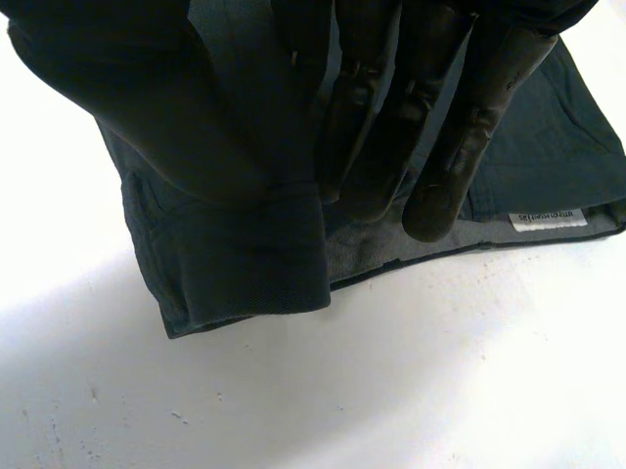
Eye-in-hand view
Locate the small white label with one point.
(x=548, y=218)
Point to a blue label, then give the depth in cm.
This photo doesn't show any blue label.
In this picture, how far from the camera is the surface at (x=427, y=259)? Tell me briefly.
21.3cm.
I'm wondering how far the surface at (x=223, y=365) is from the surface at (x=388, y=374). Tell me briefly.
Around 7.7cm.
